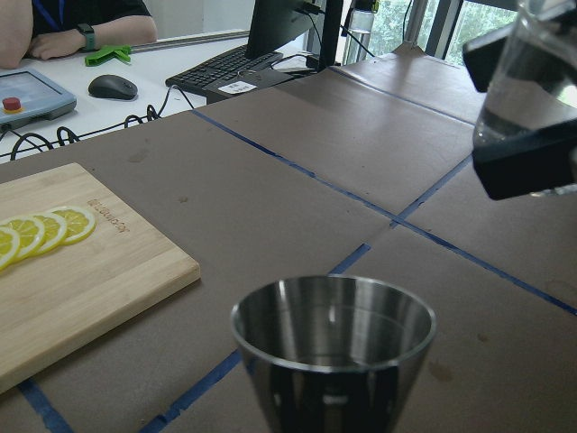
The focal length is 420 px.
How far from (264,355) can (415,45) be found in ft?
4.07

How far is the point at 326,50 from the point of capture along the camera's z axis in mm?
1044

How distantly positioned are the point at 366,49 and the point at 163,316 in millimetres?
1094

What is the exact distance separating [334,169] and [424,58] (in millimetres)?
747

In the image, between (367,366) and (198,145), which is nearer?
(367,366)

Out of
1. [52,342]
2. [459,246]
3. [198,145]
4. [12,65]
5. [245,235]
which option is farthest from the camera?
[12,65]

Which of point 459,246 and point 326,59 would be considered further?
point 326,59

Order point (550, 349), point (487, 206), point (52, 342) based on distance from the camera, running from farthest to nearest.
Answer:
point (487, 206)
point (550, 349)
point (52, 342)

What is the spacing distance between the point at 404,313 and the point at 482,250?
36.9 centimetres

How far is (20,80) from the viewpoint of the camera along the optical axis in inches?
35.40

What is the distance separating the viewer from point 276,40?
0.92 meters

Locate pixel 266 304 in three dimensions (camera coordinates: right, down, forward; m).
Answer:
(-0.009, 0.035, 0.173)

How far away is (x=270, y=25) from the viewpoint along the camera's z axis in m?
0.86

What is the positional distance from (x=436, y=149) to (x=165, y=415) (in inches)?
22.96

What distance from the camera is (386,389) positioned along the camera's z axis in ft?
0.38

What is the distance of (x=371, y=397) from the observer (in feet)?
0.38

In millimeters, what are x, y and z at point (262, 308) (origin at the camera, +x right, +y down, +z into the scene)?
(-11, 37, 170)

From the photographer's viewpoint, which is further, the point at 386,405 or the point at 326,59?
the point at 326,59

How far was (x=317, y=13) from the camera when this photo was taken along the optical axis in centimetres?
103.7

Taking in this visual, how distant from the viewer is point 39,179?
465mm

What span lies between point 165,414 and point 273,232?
0.740ft

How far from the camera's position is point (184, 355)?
33.1 cm

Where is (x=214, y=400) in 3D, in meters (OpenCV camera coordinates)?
(-0.054, 0.132, 0.304)
